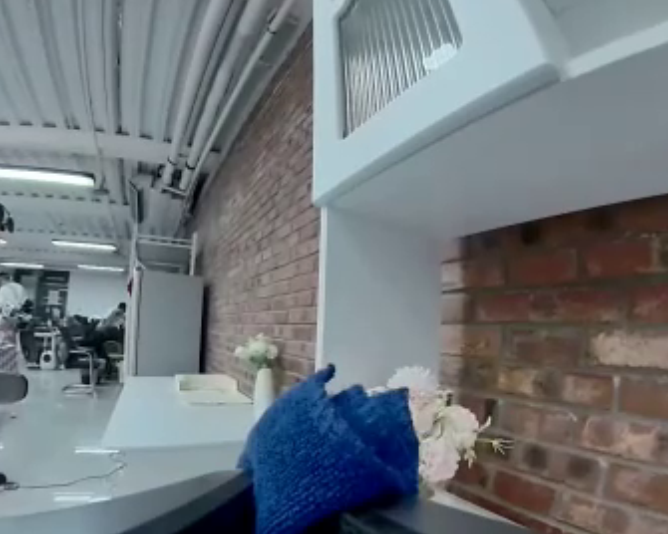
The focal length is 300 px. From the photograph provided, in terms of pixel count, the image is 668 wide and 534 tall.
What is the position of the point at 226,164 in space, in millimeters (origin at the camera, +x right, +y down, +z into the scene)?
(-815, -829, 2284)

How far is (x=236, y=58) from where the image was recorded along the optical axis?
1478 millimetres

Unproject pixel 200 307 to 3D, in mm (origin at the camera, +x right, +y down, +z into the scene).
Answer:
(-1029, 296, 2183)

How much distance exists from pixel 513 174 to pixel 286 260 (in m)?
0.956

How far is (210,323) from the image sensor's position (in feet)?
7.012

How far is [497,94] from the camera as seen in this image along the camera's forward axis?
207mm

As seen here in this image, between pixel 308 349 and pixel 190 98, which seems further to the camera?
pixel 190 98

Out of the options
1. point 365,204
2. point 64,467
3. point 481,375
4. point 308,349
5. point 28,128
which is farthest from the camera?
point 28,128

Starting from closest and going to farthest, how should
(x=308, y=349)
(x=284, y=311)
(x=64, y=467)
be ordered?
(x=308, y=349), (x=284, y=311), (x=64, y=467)

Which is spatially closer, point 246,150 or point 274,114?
point 274,114

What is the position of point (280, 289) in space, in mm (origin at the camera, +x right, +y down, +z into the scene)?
(-211, 88, 1188)

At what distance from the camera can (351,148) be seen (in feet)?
1.142

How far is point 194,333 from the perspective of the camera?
2124 mm

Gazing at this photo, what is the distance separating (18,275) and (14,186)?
127.9 centimetres

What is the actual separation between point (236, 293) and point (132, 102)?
6.346 ft

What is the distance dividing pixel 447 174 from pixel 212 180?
2779 millimetres

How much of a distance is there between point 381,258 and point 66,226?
4792 millimetres

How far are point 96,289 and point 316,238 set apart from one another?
13.683ft

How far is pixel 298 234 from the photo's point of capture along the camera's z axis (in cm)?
112.7

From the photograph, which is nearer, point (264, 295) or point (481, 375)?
point (481, 375)

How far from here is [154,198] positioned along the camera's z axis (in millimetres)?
3138

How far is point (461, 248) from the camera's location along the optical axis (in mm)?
573

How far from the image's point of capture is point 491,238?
52.6cm
